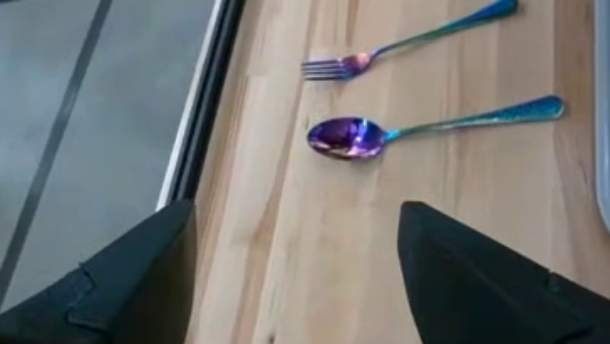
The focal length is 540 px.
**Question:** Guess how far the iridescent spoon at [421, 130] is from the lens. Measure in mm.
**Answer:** ~474 mm.

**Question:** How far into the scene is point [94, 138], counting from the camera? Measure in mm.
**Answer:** ~1865 mm.

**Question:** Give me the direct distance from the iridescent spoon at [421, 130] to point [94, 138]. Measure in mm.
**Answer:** ~1630 mm.

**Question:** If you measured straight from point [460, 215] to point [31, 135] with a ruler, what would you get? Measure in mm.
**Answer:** ~1977 mm.

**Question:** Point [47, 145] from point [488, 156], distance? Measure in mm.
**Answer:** ~1872 mm.

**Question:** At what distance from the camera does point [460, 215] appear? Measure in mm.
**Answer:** ~439 mm.

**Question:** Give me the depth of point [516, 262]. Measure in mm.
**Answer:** ~81 mm.

